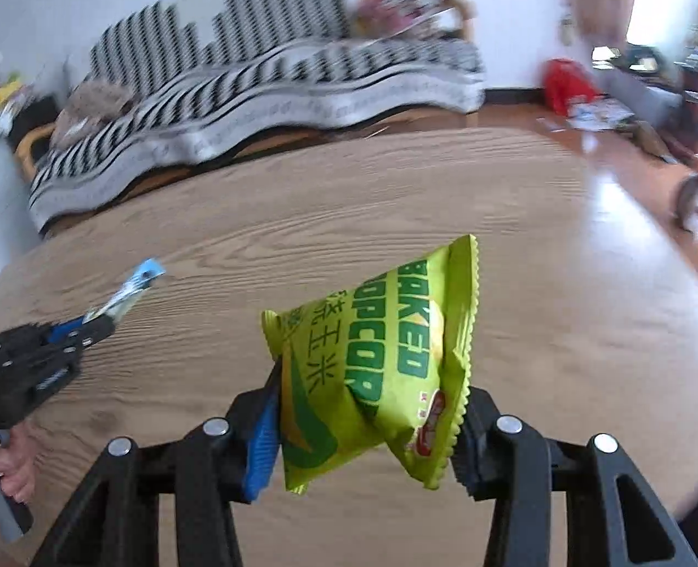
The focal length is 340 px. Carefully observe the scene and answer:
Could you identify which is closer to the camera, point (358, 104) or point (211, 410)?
point (211, 410)

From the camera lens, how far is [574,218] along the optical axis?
28.4 cm

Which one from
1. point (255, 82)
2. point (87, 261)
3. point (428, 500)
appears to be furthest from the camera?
point (255, 82)

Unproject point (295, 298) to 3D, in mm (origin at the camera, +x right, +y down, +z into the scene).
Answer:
(-43, 12, 268)

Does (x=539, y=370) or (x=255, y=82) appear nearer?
(x=539, y=370)

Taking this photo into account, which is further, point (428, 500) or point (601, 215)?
point (601, 215)

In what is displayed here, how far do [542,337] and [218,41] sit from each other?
1.480 m

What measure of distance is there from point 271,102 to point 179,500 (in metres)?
0.953

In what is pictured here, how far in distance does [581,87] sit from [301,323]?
2241mm

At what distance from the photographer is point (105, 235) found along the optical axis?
1.335ft

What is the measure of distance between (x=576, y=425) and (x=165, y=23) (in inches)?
66.92

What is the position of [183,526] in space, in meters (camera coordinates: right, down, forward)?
(-0.031, 0.044, 0.044)

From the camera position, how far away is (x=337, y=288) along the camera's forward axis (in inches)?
10.56

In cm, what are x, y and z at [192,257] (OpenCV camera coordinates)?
(-16.5, -2.7, 32.8)

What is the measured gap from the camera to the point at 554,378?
187 millimetres

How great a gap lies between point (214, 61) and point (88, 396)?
134.8cm

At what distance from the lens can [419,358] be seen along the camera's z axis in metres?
0.082

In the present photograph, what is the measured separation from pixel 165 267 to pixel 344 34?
127.1 cm

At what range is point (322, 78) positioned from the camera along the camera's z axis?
0.800 metres

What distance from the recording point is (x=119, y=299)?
0.241 meters

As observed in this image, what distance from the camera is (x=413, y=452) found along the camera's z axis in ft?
0.249

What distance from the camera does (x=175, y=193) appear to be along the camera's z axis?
1.438ft

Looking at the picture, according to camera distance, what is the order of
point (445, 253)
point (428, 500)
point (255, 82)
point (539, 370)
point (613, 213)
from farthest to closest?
point (255, 82), point (613, 213), point (539, 370), point (428, 500), point (445, 253)
